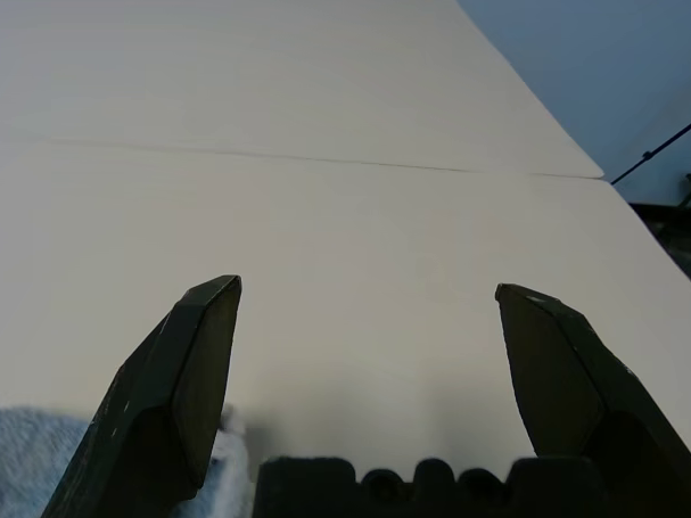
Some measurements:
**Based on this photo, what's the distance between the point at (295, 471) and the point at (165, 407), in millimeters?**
26

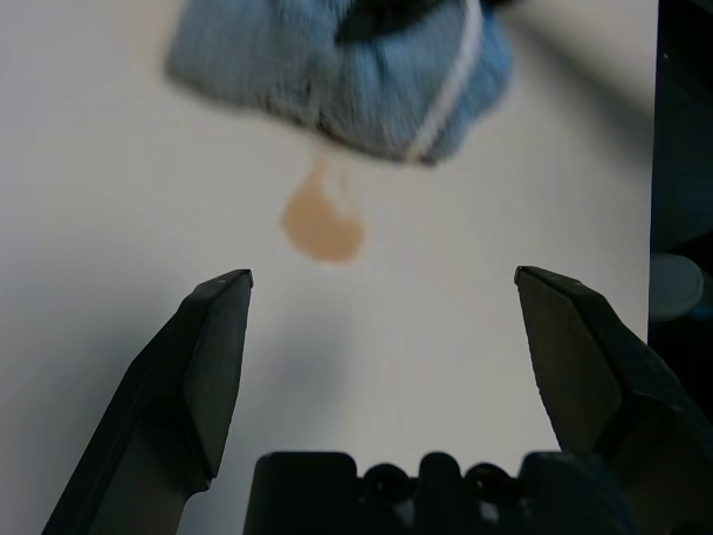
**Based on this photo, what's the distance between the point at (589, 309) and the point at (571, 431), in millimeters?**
25

